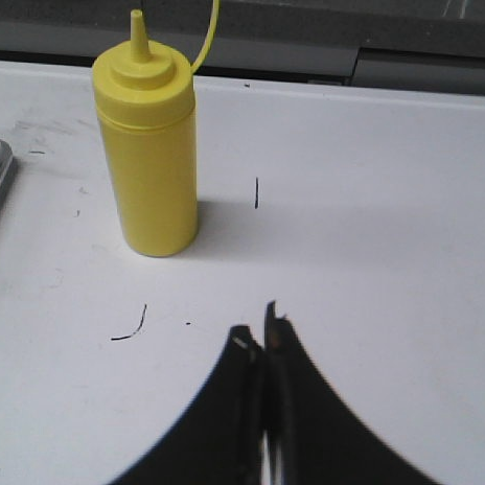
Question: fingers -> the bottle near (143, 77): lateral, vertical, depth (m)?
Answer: 0.067 metres left, 0.045 metres up, 0.206 metres forward

